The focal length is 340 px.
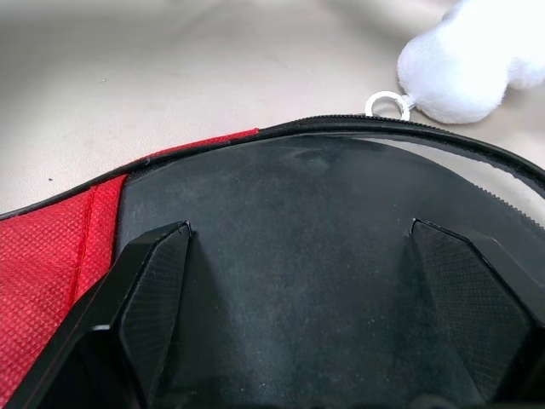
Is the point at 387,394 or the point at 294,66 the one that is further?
the point at 294,66

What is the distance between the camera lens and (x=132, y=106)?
0.17m

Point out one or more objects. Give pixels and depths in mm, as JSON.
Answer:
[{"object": "table tennis paddle", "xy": [324, 256], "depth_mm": 102}]

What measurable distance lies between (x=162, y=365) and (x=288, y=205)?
0.197 ft

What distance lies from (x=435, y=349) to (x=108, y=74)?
19.2cm

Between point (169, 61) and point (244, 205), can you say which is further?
point (169, 61)

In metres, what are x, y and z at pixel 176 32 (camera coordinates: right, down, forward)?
(-0.056, -0.106, 0.205)

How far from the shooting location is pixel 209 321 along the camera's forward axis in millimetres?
90

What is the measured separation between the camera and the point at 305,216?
4.34 inches

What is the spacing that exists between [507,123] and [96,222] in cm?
20.3

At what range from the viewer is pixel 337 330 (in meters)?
0.09

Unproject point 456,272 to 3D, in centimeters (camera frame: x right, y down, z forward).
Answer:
(4.5, 1.6, 8.0)

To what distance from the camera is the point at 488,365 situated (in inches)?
2.67

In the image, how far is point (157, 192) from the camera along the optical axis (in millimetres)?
111

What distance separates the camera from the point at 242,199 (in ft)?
0.37

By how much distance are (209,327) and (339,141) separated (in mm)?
82

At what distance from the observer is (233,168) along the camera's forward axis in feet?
0.39

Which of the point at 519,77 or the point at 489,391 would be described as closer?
the point at 489,391
